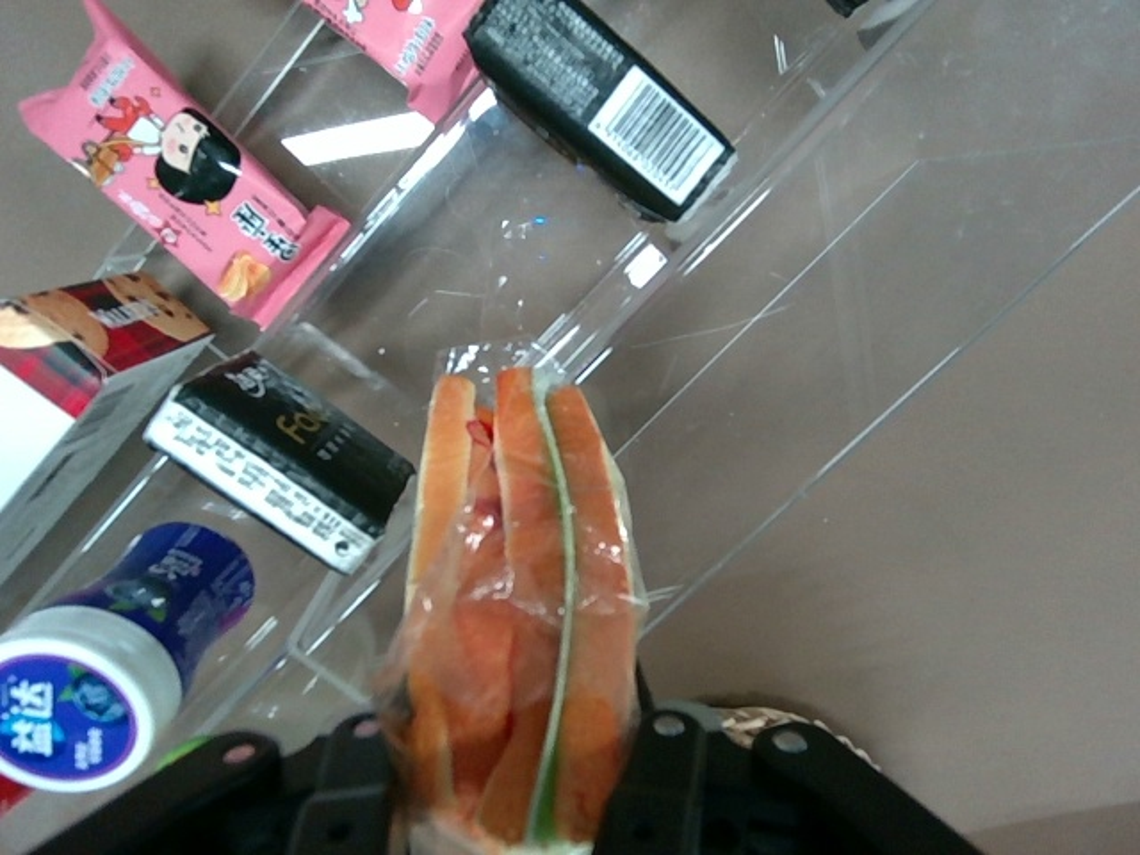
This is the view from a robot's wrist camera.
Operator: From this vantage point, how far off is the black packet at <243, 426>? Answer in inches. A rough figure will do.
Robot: 8 inches
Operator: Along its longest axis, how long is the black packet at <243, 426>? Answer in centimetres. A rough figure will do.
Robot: 7 centimetres
